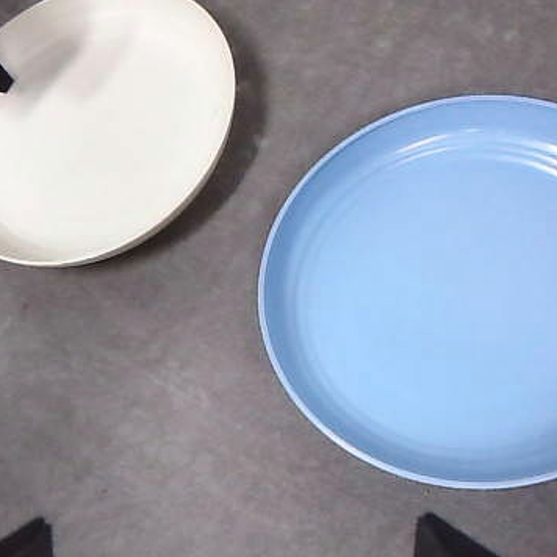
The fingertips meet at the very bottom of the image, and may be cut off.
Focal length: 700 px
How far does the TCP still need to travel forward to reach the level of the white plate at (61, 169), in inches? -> 13.8 inches
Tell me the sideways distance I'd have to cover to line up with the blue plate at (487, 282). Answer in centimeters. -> 12.5 centimeters right
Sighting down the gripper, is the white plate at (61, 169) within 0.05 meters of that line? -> nope
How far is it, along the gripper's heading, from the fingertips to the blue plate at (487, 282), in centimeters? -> 23.6 centimeters
